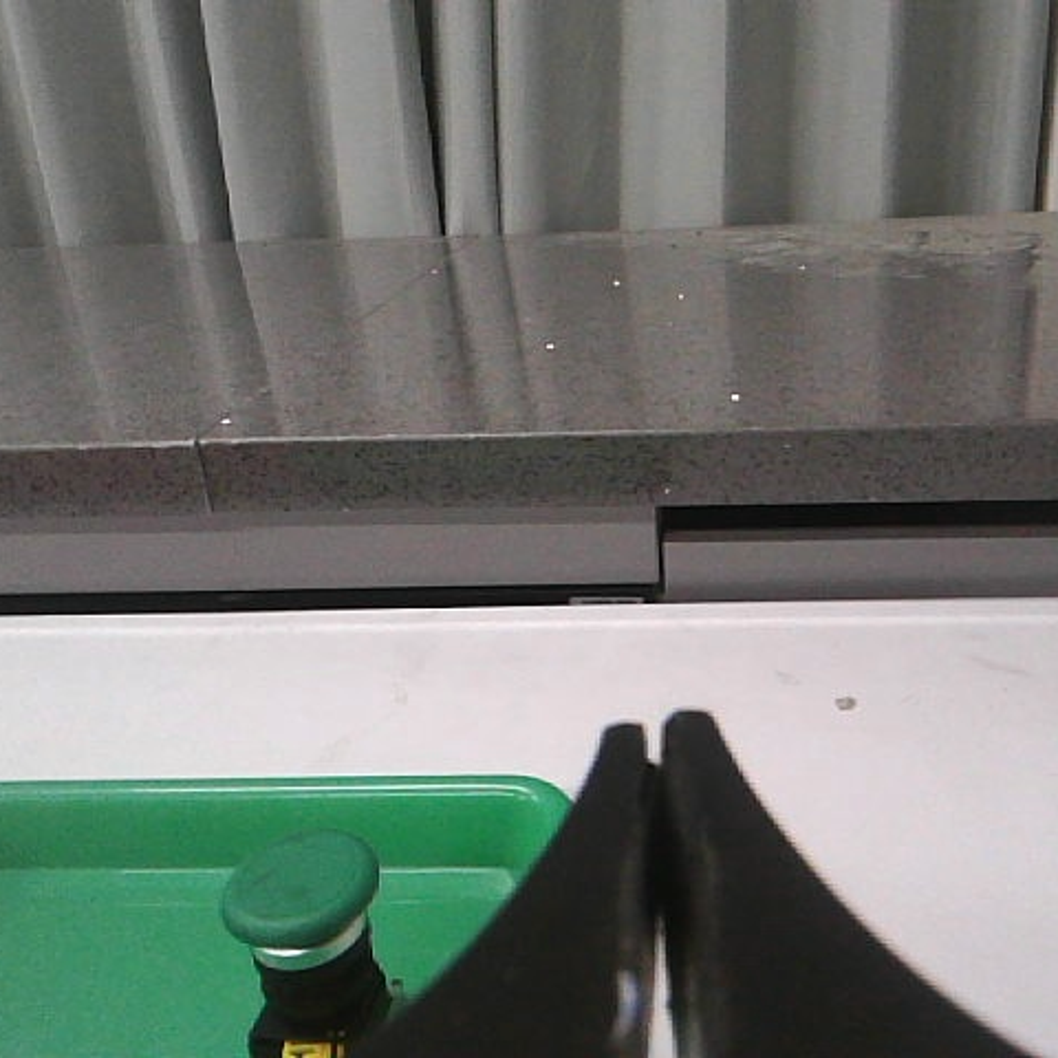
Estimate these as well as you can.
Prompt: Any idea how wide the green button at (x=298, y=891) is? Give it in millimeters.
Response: 37 mm.

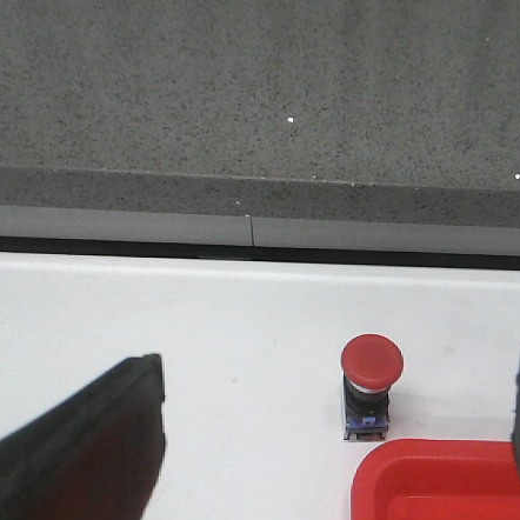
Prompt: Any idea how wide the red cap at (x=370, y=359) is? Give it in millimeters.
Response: 38 mm.

